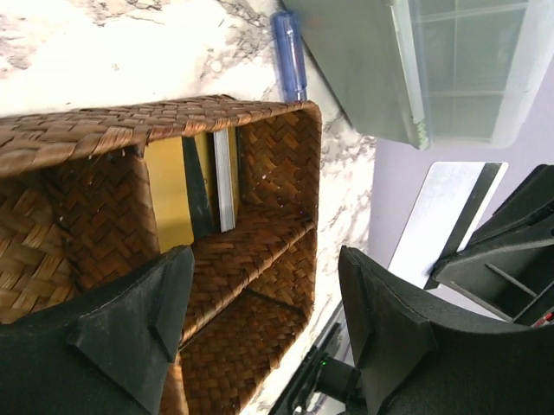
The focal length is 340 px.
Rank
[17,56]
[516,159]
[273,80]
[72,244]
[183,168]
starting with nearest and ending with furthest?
[17,56] → [72,244] → [183,168] → [273,80] → [516,159]

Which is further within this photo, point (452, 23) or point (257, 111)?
point (452, 23)

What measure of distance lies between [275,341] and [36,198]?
0.200 m

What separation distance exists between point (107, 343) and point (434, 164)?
0.143 metres

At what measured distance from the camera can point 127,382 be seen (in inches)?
3.49

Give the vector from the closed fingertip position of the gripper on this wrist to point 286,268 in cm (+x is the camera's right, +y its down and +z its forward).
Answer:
(1.2, 3.2, 15.4)

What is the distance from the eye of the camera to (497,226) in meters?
0.214

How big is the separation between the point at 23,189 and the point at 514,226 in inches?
10.78

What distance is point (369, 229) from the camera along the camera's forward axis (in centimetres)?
78.3

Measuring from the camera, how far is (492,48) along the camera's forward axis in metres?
0.274

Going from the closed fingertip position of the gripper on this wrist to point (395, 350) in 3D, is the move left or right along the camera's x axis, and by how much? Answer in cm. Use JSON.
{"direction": "right", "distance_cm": 3.5}

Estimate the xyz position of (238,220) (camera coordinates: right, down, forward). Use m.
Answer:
(-0.033, 0.007, 0.272)

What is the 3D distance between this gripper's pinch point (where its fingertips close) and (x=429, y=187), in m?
0.084

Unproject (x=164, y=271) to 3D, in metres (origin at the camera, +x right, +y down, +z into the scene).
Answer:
(-0.040, 0.021, 0.117)

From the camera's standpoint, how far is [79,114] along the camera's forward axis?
0.155m

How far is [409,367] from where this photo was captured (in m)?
0.074

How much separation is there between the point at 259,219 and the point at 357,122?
28.4 cm

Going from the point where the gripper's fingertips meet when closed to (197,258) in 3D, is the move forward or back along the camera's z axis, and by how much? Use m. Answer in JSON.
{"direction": "forward", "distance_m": 0.070}

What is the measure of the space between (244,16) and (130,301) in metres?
0.250

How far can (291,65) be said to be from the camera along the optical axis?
1.026 ft

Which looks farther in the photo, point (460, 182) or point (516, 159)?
point (516, 159)

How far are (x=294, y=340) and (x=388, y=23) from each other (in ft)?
0.852

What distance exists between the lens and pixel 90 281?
0.172 metres

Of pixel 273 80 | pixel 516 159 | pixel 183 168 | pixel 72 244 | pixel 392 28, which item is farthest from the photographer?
pixel 516 159

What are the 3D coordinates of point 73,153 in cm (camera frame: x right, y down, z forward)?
(-6.1, -1.7, 9.9)

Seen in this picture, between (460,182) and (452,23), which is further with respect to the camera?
(452,23)

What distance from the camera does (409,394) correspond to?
0.074 m
